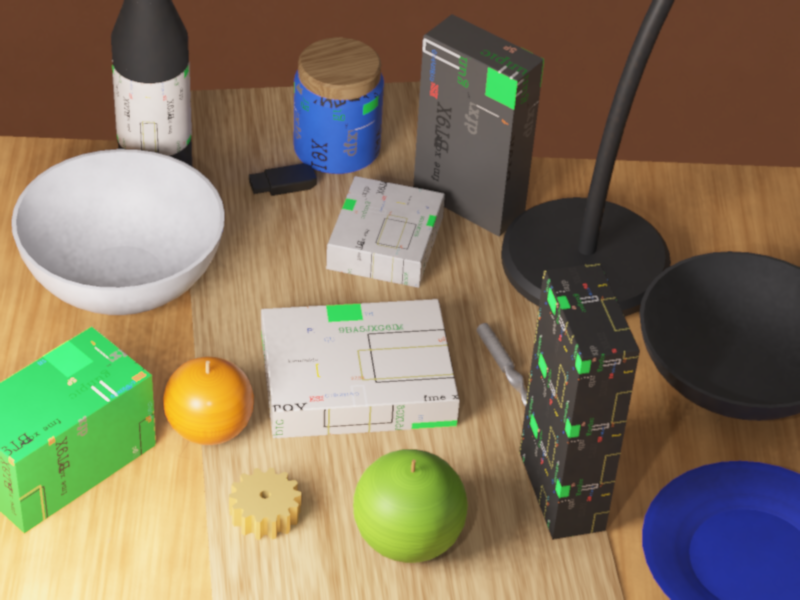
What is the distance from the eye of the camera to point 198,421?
4.550 feet

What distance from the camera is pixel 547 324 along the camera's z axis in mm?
1315

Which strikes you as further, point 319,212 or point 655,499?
point 319,212

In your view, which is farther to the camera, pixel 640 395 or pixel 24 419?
pixel 640 395

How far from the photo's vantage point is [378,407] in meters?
1.42

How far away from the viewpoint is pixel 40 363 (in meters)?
1.37

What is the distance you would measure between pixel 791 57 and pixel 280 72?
31.75 inches

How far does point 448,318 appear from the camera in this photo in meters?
1.53

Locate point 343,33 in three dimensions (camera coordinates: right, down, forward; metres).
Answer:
(-0.089, -0.419, 3.109)

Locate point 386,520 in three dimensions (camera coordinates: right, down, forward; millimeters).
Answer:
(-9, 146, 1312)

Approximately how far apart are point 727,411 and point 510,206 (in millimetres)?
269

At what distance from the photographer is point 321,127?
5.266 feet

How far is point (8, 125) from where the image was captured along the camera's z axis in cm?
290.9

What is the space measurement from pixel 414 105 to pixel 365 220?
187 millimetres

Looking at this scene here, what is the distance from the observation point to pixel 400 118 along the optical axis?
66.96 inches

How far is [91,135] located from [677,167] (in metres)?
1.41

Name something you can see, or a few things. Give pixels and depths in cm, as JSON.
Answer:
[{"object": "bowl", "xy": [728, 333], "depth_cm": 152.8}]

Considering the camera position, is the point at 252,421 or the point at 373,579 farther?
the point at 252,421
